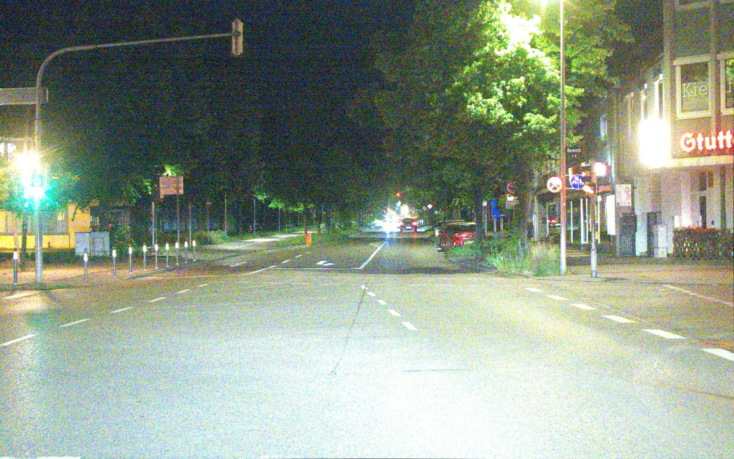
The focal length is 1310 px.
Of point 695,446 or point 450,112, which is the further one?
point 450,112

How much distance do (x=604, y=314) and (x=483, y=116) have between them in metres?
17.1

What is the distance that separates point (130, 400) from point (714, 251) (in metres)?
31.0

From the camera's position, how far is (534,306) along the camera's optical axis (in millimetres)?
24244

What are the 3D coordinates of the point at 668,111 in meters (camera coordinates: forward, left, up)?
(43.91, -10.20, 3.77)

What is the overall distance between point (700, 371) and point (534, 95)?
26.5 metres

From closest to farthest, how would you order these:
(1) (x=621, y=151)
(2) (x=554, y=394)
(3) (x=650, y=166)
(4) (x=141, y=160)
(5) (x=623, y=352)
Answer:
1. (2) (x=554, y=394)
2. (5) (x=623, y=352)
3. (3) (x=650, y=166)
4. (1) (x=621, y=151)
5. (4) (x=141, y=160)

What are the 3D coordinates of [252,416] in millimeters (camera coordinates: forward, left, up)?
(10174, 868, -1477)

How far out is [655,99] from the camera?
46641 millimetres

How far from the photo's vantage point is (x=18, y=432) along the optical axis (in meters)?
9.34

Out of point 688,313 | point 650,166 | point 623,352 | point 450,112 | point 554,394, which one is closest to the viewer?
point 554,394

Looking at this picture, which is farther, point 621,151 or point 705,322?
point 621,151

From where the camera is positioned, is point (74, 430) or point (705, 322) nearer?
point (74, 430)

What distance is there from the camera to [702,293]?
91.0ft

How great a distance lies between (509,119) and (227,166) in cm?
3056

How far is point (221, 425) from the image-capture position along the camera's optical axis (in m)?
9.71

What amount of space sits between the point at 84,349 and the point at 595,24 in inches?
1190

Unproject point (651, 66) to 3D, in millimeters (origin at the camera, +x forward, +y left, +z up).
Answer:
(48140, -10531, 5787)

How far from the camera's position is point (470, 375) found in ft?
43.0

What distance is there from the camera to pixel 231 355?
1467 cm

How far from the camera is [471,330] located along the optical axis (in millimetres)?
18700

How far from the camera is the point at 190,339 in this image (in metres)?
16.5

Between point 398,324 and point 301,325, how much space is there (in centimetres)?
163
